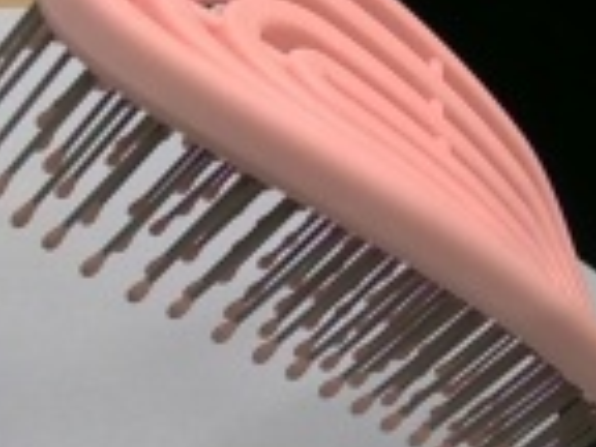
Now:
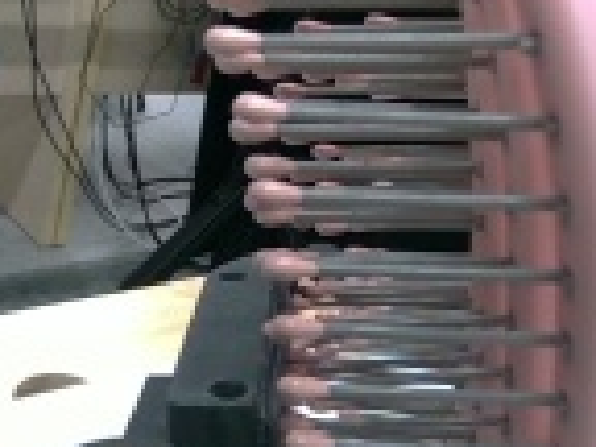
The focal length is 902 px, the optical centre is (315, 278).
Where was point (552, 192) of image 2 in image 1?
moved
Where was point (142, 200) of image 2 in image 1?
out of view
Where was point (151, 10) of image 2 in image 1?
out of view
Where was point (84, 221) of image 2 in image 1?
out of view
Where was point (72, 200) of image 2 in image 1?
out of view
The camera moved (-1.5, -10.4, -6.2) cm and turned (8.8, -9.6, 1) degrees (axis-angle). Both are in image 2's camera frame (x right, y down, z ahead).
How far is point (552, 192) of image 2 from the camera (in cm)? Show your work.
In image 1: it moved, so can't triangulate
Depth ≈ 7.2 cm
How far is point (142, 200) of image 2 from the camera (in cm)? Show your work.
In image 1: out of view, so can't triangulate
Depth ≈ 192.8 cm
